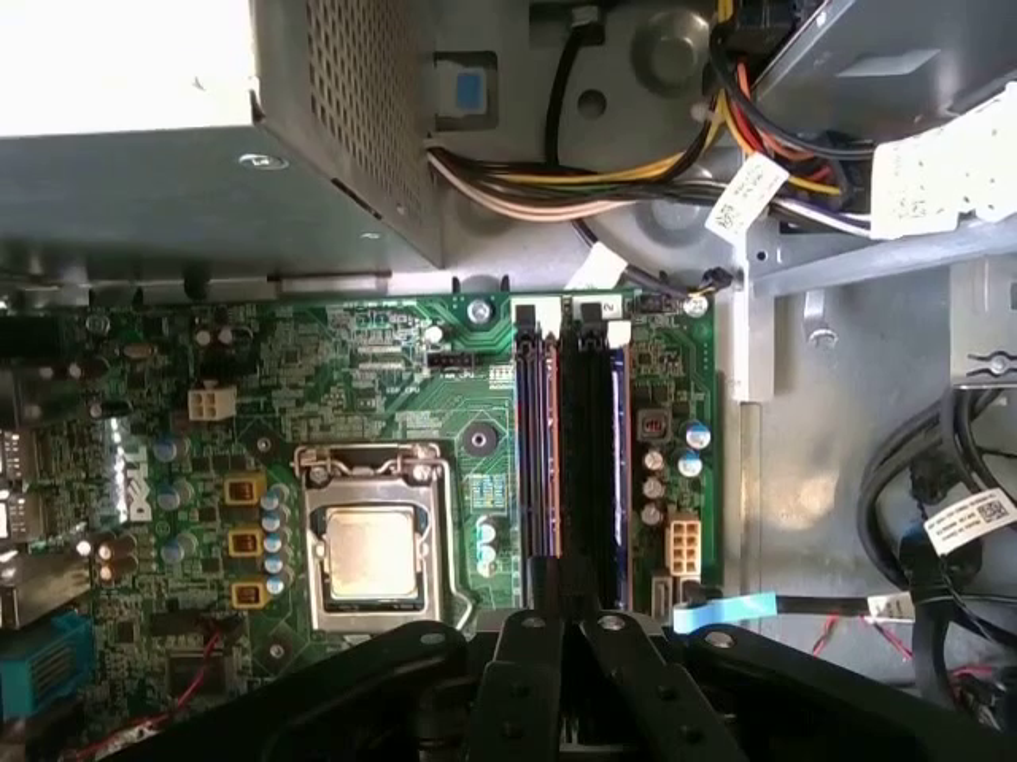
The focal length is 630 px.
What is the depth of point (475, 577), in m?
0.22
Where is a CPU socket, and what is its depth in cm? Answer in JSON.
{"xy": [375, 499], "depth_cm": 21.3}
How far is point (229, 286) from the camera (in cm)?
22.0
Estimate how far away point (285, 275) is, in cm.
21.7
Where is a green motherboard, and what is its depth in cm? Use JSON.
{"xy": [188, 475], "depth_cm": 21.9}
